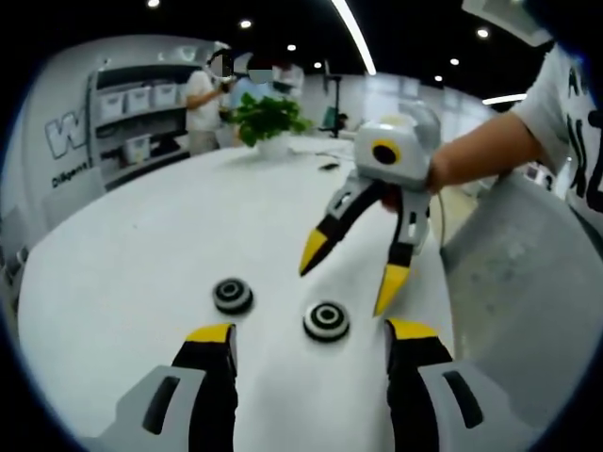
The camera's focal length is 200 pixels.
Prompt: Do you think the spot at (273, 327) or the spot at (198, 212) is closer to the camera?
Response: The spot at (273, 327)

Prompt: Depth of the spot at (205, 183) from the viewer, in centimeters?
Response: ~55.6 centimeters

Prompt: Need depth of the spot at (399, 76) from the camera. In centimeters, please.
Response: ~358.6 centimeters

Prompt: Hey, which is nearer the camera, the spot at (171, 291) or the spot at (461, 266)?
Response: The spot at (171, 291)

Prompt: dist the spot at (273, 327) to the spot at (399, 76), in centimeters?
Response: ~584.1 centimeters

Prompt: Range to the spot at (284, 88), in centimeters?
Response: ~349.8 centimeters

